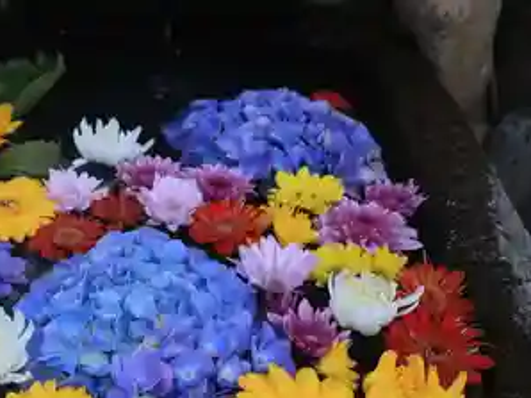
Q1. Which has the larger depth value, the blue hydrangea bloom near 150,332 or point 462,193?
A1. point 462,193

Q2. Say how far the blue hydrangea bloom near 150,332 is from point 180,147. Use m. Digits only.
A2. 0.33

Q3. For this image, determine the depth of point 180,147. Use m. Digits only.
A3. 1.50

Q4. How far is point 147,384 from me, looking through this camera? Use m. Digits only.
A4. 1.18

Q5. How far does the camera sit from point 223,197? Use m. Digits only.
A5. 1.41

